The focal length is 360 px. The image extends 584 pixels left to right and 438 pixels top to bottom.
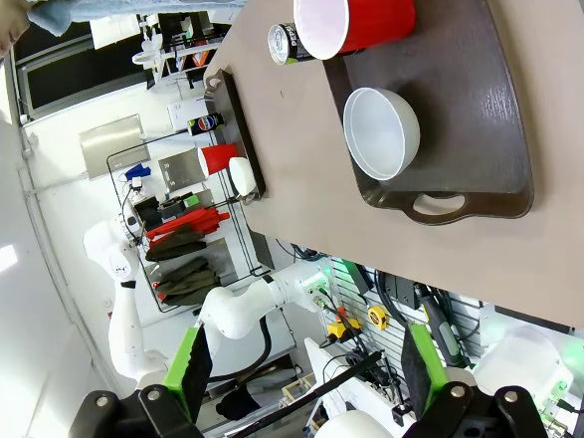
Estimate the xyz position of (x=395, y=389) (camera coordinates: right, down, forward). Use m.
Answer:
(0.309, 0.508, 0.960)

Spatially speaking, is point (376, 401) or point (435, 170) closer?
point (435, 170)

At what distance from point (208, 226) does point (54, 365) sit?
2302 mm

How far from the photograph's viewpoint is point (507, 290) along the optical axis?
36.0 centimetres

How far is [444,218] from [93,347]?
182.36 inches

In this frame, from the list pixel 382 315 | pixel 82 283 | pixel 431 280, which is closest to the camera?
pixel 431 280

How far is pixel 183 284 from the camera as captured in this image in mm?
3922

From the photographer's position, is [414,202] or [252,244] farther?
[252,244]

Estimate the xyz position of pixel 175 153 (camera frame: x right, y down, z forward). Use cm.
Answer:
(-135.1, -76.4, 399.4)

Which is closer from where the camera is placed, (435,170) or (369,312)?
(435,170)

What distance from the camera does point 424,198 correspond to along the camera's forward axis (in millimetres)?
441

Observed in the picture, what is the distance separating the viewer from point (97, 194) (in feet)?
12.29

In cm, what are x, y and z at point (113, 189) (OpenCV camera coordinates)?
(-205.4, -35.3, 380.0)

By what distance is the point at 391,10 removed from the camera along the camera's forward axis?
12.58 inches

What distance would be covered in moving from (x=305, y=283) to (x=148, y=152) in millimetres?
3382

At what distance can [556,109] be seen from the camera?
245 mm

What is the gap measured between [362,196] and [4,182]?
3947 mm

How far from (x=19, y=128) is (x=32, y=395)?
303.1cm

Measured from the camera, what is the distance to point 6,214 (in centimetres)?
283.0

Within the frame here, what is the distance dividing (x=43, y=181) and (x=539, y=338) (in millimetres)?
4562

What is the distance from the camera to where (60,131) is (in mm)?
3528

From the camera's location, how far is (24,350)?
2424 mm

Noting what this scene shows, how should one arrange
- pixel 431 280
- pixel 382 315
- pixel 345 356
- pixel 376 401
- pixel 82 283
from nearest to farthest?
1. pixel 431 280
2. pixel 382 315
3. pixel 376 401
4. pixel 345 356
5. pixel 82 283
